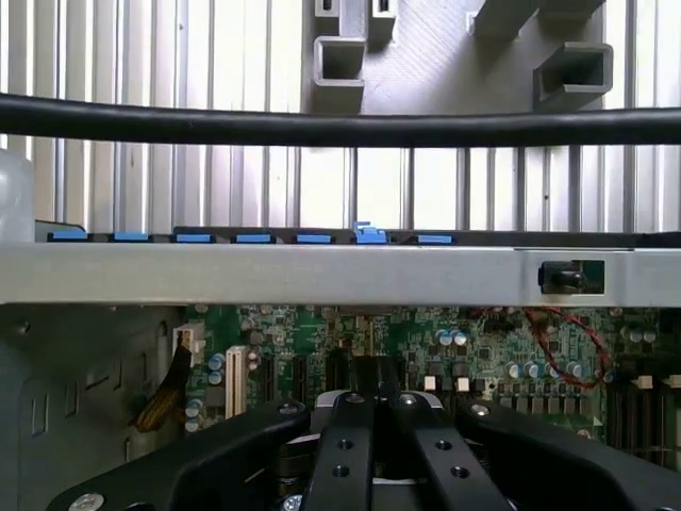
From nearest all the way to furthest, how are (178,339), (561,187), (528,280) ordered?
(528,280) < (178,339) < (561,187)

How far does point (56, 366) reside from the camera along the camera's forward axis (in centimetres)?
15.5

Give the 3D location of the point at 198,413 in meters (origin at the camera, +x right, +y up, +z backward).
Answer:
(-0.090, -0.098, -0.265)

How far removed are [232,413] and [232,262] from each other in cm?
17.2

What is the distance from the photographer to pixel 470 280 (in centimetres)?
11.9

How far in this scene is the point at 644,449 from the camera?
0.271 meters

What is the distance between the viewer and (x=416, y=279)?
0.118 meters

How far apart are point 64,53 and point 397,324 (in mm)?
288

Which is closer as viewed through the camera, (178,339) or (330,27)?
(178,339)

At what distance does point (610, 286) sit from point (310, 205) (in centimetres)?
19.9

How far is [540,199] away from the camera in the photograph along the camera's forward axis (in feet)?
0.966

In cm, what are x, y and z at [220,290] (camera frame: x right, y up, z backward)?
(-3.3, -0.8, -11.7)

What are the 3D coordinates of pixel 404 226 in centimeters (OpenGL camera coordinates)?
(4.5, 2.4, -29.0)

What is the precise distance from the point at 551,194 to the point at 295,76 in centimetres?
19.7

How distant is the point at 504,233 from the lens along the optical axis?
0.275m

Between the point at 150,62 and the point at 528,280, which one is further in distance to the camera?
the point at 150,62

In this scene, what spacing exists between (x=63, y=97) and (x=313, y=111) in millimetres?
172

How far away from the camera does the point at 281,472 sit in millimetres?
101

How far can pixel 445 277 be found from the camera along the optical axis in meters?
0.119

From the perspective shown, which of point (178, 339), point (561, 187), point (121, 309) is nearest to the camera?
point (121, 309)

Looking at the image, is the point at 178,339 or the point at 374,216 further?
the point at 374,216

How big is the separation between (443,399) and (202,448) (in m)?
0.205

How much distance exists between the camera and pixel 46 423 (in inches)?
5.93
